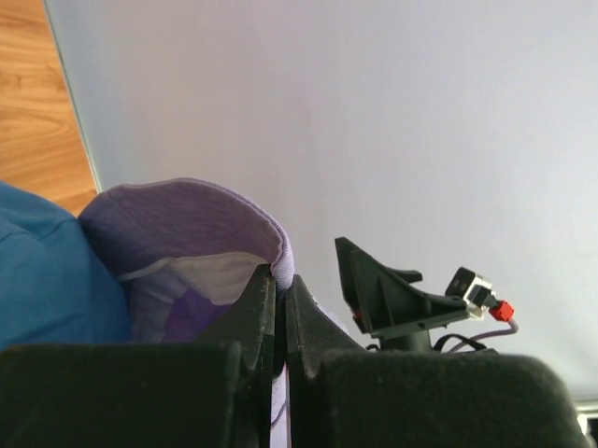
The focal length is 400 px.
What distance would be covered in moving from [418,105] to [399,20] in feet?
0.448

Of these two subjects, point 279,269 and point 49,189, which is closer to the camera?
point 279,269

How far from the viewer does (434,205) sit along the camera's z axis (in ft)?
2.418

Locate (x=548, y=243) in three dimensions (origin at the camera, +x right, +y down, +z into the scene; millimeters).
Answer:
(454, 35, 749)

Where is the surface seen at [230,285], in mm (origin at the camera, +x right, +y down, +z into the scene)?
(-28, 25, 163)

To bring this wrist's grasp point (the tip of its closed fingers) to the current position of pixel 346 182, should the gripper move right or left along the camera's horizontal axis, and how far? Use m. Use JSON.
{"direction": "right", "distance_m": 0.091}

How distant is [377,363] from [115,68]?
30.71 inches

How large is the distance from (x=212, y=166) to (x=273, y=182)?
0.114 metres

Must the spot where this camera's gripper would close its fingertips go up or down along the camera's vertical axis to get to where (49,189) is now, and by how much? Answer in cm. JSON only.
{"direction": "up", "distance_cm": 6.7}

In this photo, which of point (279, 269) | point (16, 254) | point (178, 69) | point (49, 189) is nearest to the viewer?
point (279, 269)

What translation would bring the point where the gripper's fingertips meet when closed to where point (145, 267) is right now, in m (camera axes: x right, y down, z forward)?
(-0.066, 0.001, 0.039)

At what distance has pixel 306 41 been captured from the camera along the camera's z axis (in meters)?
0.664

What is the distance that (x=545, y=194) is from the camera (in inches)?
28.45

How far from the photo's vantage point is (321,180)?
0.733 meters

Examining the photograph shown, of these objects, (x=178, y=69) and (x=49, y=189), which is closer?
(x=49, y=189)

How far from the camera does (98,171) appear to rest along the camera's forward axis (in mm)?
739

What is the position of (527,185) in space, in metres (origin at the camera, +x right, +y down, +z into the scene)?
(0.399, -0.068, 0.719)

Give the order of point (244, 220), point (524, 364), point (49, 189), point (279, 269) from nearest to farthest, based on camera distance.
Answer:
point (524, 364) → point (279, 269) → point (244, 220) → point (49, 189)

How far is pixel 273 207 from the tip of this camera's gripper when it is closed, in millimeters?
607

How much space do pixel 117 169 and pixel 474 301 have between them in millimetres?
634

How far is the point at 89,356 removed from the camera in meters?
0.033

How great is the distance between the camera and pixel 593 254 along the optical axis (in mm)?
752

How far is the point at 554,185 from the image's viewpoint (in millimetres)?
718

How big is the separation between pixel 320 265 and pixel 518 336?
16.49 inches

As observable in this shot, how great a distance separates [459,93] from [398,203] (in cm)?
20.8

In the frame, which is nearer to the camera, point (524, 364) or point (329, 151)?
point (524, 364)

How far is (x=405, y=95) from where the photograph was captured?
0.682 meters
